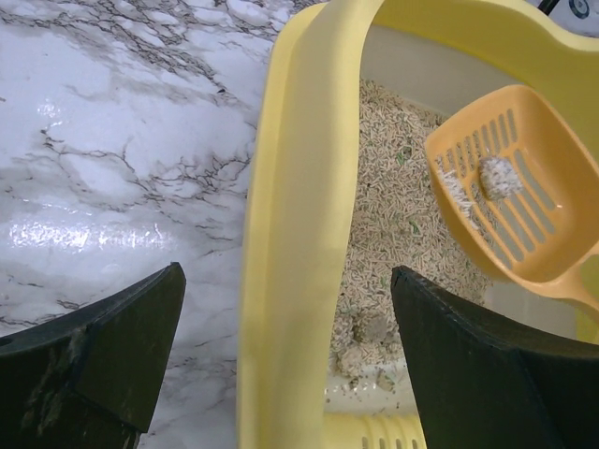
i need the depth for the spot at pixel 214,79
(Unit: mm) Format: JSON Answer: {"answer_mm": 307}
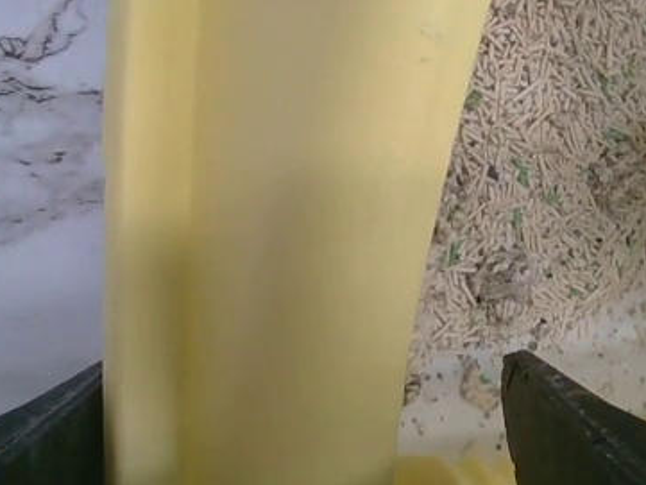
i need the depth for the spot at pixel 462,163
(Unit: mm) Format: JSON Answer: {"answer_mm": 234}
